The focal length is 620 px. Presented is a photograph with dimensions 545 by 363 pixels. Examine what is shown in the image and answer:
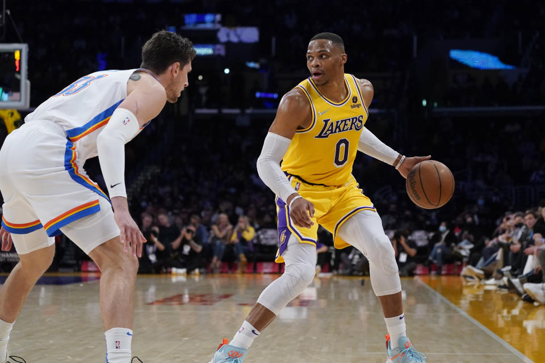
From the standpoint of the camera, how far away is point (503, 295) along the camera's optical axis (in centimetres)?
880

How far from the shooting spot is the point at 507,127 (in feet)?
66.5

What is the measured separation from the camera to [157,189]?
62.8 ft

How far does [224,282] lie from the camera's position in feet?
36.4

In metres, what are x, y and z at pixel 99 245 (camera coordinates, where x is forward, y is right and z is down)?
(2.85, -0.80, 0.29)

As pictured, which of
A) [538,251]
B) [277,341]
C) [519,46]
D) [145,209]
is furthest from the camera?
[519,46]

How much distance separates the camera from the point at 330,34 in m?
4.03

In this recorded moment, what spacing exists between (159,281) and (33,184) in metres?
8.79

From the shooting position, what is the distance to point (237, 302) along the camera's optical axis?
7.64 metres

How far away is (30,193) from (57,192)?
0.45ft

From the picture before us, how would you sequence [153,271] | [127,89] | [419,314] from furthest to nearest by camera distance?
1. [153,271]
2. [419,314]
3. [127,89]

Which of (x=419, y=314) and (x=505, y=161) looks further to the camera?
(x=505, y=161)

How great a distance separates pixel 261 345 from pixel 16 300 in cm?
187

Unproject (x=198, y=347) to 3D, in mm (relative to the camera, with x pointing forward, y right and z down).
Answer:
(4523, -539, 1216)

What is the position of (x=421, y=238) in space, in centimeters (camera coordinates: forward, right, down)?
(1356, 327, 125)

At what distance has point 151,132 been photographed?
73.6 feet

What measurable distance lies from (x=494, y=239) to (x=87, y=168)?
13.5 m

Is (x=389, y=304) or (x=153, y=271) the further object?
(x=153, y=271)

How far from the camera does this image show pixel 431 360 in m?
4.05

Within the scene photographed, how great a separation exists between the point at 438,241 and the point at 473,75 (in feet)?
31.5

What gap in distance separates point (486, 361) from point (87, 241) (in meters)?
2.69

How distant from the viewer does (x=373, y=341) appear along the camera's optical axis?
15.8 feet

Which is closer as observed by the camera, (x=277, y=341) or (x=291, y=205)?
(x=291, y=205)
